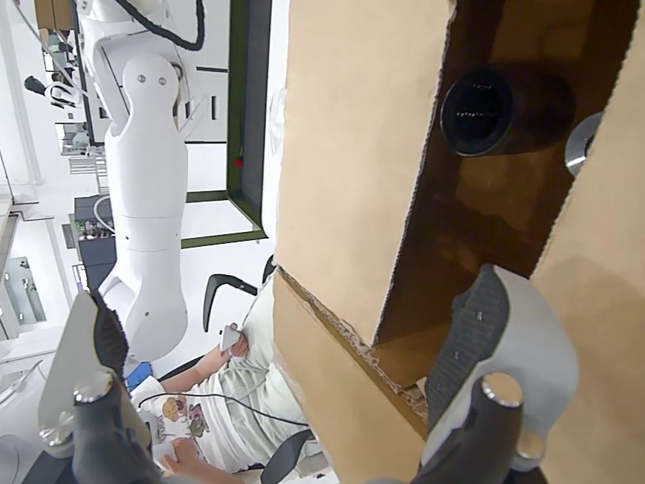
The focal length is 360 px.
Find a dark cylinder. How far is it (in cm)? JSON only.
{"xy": [504, 112], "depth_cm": 19.2}
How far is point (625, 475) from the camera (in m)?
0.098
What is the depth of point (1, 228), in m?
5.655
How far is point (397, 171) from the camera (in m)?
0.167
